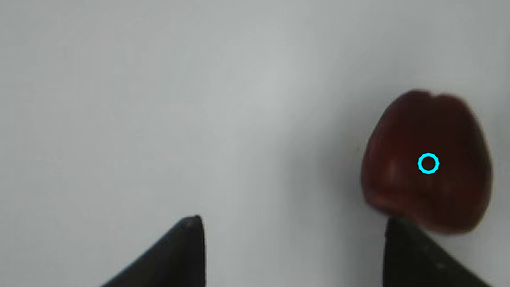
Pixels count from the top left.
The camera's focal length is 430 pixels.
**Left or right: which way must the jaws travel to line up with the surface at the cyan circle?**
right

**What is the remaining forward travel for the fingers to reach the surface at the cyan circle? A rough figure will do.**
0.11 m

